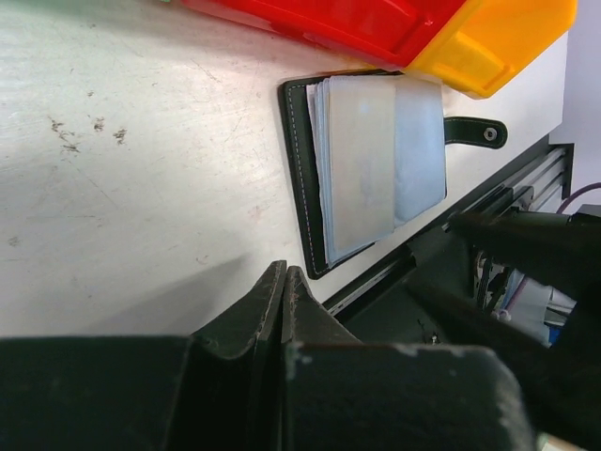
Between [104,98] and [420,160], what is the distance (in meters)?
0.204

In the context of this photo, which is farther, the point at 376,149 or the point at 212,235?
the point at 376,149

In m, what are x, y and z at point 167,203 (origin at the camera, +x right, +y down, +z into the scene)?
(-0.050, -0.010, 0.141)

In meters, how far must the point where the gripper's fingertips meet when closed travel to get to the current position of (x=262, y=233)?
0.033

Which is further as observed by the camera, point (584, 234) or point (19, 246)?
point (584, 234)

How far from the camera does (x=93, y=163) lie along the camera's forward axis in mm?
121

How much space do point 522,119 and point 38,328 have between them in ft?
1.640

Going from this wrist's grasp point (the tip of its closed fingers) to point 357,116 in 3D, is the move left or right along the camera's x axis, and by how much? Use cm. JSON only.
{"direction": "right", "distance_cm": 3.7}

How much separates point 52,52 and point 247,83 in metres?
0.073

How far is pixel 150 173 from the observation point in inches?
5.31

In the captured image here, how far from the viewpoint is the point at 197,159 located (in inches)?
5.80

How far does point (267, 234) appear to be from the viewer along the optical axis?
0.178 metres

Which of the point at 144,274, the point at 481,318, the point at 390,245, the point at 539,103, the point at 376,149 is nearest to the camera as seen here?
the point at 144,274

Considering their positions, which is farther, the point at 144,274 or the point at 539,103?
the point at 539,103

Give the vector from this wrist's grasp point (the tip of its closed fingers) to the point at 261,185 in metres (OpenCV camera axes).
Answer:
(-0.012, -0.038, 0.023)

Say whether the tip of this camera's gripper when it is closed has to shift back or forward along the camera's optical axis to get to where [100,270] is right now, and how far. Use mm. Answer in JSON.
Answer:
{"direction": "back", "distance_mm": 23}

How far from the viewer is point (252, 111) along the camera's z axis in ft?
0.534

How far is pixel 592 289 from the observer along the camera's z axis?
0.564 ft

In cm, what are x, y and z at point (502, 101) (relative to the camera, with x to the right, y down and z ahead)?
(21.3, -13.4, 38.0)

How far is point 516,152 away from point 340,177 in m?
0.342

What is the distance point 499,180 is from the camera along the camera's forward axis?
1.353 ft

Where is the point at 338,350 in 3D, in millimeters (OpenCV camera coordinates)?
(4, 11, 33)

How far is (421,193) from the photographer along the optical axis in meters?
0.265

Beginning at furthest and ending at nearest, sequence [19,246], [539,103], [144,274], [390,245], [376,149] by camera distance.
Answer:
1. [539,103]
2. [390,245]
3. [376,149]
4. [144,274]
5. [19,246]

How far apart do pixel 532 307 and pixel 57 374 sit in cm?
70.1

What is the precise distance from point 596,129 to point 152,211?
2.272 feet

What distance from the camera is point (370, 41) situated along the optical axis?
0.159 metres
